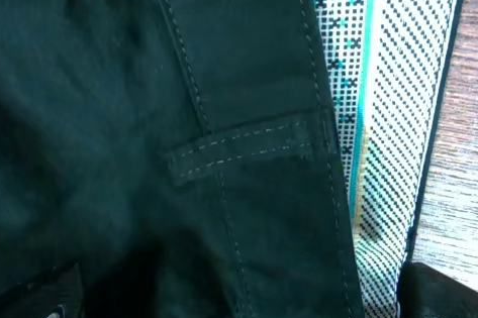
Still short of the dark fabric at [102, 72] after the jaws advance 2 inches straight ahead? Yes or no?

No

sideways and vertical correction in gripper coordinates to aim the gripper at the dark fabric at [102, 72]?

1.7 inches left / 2.1 inches up

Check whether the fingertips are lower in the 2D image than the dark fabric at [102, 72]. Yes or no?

Yes

